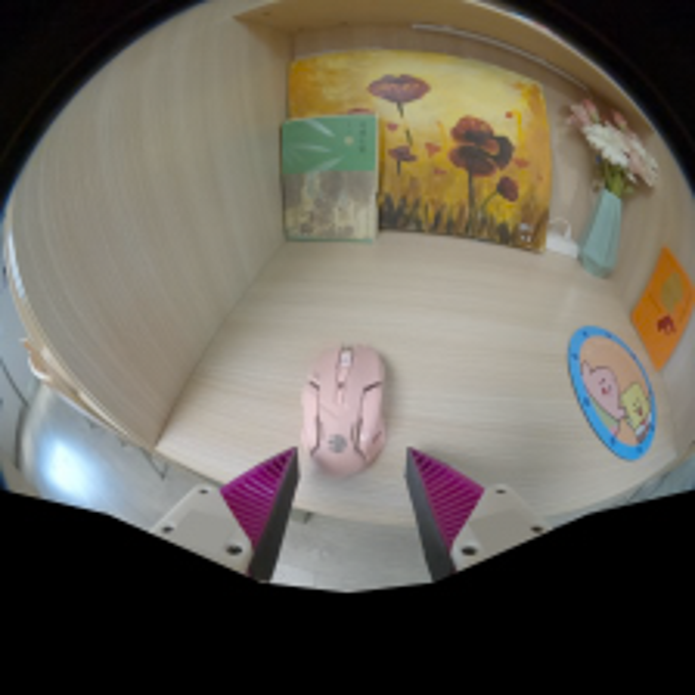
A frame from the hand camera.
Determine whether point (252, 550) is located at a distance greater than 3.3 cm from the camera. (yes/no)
yes
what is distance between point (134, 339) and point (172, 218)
Around 12.4 cm.
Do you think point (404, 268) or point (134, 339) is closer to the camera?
Point (134, 339), I think.
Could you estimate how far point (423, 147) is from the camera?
Point (423, 147) sits about 35.7 cm away.
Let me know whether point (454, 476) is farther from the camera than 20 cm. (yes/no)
no
